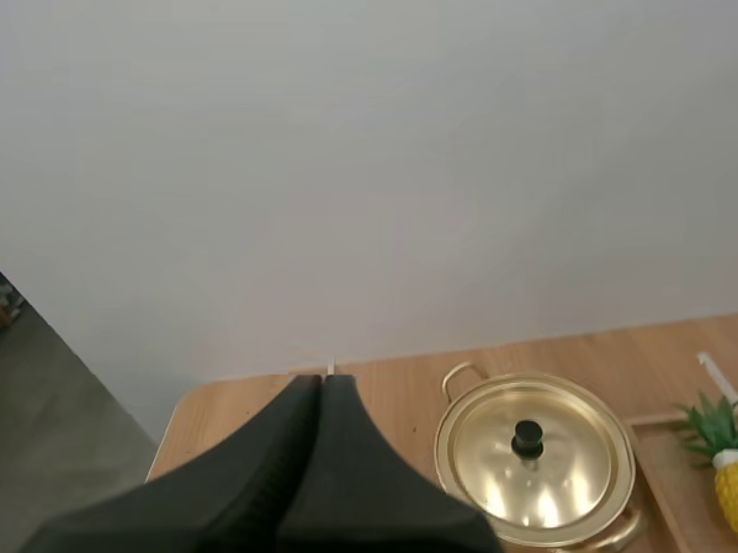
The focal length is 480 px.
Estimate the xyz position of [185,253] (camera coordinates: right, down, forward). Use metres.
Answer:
(-0.206, -0.026, 0.540)

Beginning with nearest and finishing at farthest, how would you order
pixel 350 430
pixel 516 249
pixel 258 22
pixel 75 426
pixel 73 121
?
pixel 350 430, pixel 258 22, pixel 73 121, pixel 516 249, pixel 75 426

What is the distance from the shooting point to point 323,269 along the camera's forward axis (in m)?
0.554

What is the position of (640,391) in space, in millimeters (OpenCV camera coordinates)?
(305, 129, 531)

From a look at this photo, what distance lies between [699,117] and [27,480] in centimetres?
192.5

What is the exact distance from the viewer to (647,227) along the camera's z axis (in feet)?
1.689

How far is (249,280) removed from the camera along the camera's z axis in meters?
0.564

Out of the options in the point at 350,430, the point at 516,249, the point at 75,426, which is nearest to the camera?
the point at 350,430

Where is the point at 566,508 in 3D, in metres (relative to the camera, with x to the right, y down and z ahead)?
(0.159, 0.187, 0.381)

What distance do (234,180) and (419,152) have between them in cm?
18.6

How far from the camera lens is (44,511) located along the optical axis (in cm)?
140.8

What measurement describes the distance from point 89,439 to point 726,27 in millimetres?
1882

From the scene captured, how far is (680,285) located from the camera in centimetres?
56.3

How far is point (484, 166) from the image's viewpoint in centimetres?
47.2

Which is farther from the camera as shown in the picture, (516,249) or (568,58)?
(516,249)

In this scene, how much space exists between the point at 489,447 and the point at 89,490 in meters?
1.462

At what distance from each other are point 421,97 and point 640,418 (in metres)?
0.384

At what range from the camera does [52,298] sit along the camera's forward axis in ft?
1.911

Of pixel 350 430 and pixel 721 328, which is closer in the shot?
pixel 350 430

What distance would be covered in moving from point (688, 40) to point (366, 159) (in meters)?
0.295

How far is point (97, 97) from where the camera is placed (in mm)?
430

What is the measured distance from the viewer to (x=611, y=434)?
0.418 metres

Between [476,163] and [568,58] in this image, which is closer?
[568,58]
